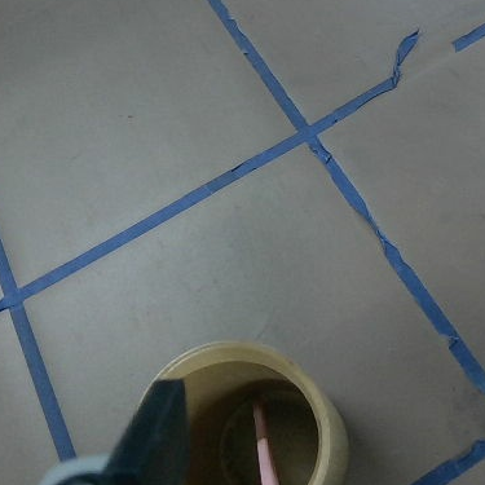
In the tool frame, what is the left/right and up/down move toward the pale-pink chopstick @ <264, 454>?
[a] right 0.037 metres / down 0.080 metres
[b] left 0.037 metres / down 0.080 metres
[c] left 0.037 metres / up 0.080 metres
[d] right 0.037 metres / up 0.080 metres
b
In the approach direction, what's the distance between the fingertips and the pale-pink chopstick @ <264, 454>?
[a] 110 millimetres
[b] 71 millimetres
a
